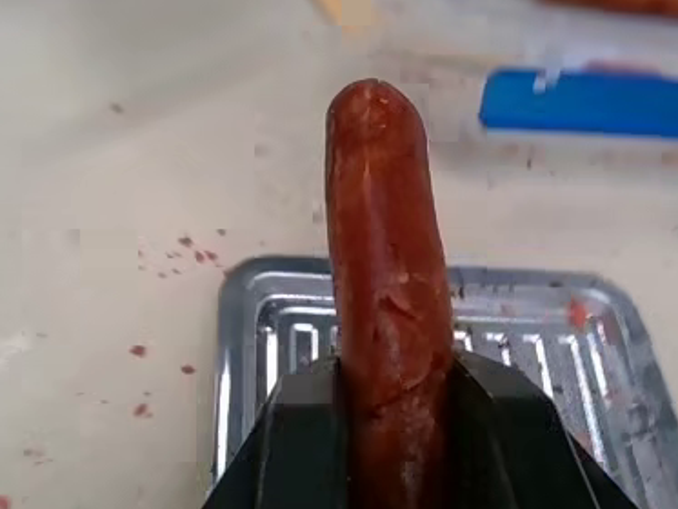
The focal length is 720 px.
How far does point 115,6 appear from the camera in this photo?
30.1 cm

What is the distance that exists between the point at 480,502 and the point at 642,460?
156 millimetres

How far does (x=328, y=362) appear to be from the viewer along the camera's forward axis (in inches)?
3.64

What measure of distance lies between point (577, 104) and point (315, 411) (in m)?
0.205

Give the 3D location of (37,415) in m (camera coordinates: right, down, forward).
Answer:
(-0.081, 0.043, 0.192)

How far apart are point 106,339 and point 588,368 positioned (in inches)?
5.81

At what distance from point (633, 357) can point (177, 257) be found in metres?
0.149

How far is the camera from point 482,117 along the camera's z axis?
0.810 feet

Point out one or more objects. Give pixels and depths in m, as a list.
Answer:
- sausage [386, 264]: 0.089 m

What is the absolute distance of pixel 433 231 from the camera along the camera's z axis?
0.096 m

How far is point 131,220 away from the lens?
0.778 ft

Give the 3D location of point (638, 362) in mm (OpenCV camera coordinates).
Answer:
(96, 35, 225)

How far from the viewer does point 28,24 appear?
0.287 metres

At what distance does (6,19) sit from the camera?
11.33 inches

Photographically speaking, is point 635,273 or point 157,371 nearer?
point 157,371

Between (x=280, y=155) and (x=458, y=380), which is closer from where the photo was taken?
(x=458, y=380)

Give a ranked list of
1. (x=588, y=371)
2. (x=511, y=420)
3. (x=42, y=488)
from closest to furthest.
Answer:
1. (x=511, y=420)
2. (x=42, y=488)
3. (x=588, y=371)

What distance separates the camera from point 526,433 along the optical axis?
70 millimetres
